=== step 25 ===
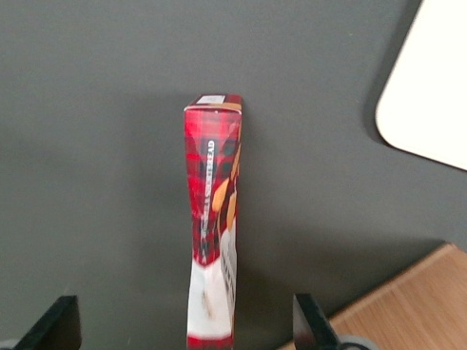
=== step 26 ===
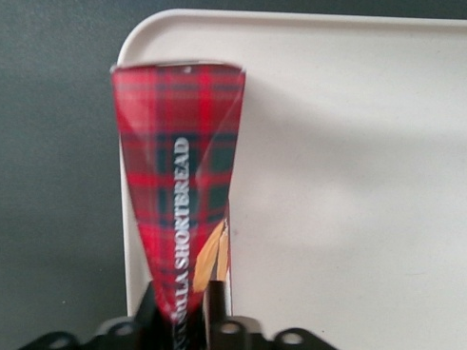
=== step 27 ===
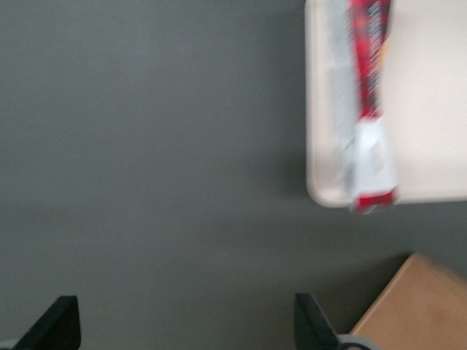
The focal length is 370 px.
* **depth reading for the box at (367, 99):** 34.5 centimetres
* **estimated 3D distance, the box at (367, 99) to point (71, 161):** 35.2 centimetres
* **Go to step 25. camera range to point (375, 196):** 38.7 centimetres
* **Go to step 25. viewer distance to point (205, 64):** 34.6 centimetres
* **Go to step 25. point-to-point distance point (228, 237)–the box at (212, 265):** 5.0 centimetres
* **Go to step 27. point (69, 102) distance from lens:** 44.1 centimetres
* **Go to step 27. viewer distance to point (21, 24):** 41.8 centimetres
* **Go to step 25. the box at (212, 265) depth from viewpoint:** 28.4 centimetres
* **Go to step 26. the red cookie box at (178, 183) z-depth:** 10.7 centimetres
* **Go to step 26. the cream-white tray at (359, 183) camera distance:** 23.7 centimetres
